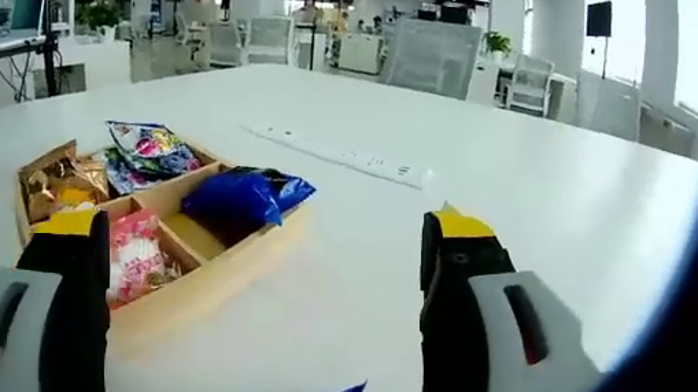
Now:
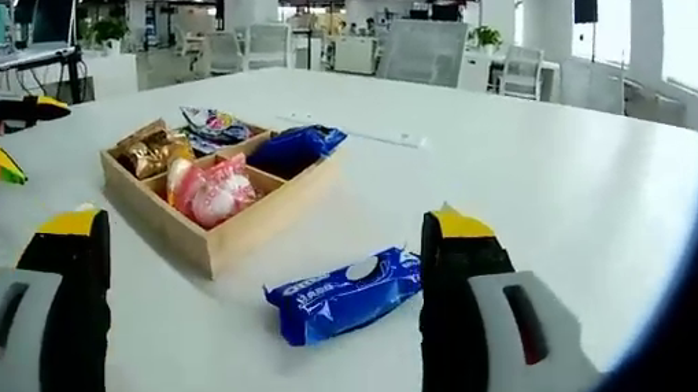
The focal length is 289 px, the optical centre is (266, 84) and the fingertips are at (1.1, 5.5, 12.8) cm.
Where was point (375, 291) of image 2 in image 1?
out of view
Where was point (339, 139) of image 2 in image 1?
[304, 193]
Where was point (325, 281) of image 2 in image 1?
out of view
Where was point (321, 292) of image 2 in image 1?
out of view
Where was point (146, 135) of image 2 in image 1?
[49, 162]
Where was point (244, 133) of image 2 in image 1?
[185, 163]
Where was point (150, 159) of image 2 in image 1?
[46, 196]
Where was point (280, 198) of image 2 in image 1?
[204, 278]
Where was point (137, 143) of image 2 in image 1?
[38, 171]
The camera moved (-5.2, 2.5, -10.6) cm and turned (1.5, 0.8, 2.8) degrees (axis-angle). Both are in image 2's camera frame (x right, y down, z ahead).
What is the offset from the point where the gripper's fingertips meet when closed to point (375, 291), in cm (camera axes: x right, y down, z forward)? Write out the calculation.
In image 1: out of view, so can't triangulate
Estimated depth ≈ 13.0 cm
Right of the camera ≈ 6.5 cm
Down from the camera ≈ 12.3 cm
Offset = (right, down, depth) − fingertips = (6.5, 12.3, 13.0) − (1.1, 5.5, 12.8) = (5.4, 6.8, 0.2) cm
Between the fingers? no
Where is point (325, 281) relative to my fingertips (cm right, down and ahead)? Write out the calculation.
In image 1: out of view, so can't triangulate
Estimated depth ≈ 14.4 cm
Right of the camera ≈ 3.6 cm
Down from the camera ≈ 12.0 cm
Offset = (right, down, depth) − fingertips = (3.6, 12.0, 14.4) − (1.1, 5.5, 12.8) = (2.5, 6.5, 1.6) cm
Between the fingers? no
